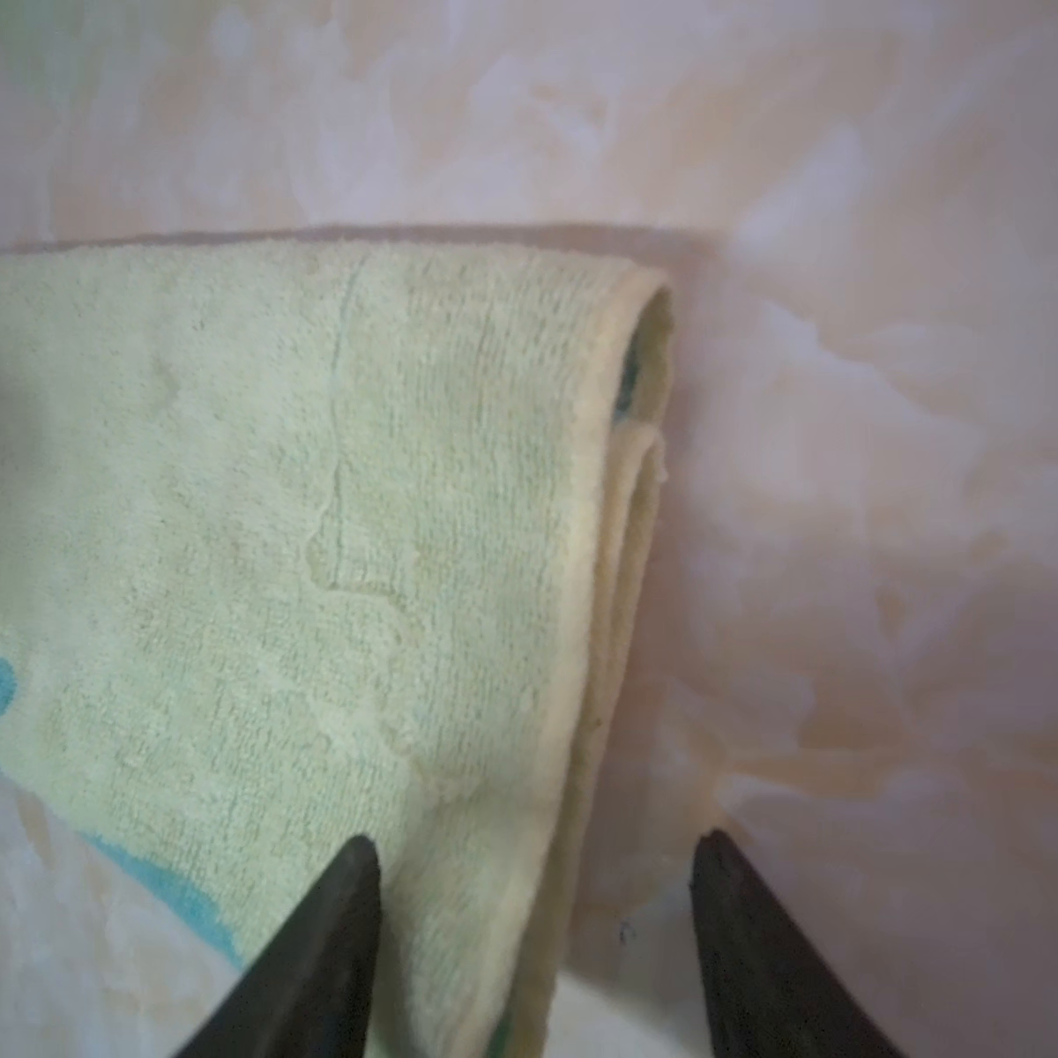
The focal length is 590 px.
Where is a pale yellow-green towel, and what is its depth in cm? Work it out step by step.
Pixel: (238, 567)
Endpoints: (154, 891), (297, 242)
Size in the image = √((297 - 154)² + (891 - 242)²) = 665 px
Actual size ≈ 12.8 cm
Distance = focal length · actual size / size in the image = 590 · 12.8 / 665 = 11.4 cm
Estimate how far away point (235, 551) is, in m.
0.126
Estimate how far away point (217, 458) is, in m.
0.125
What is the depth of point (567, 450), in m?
0.083
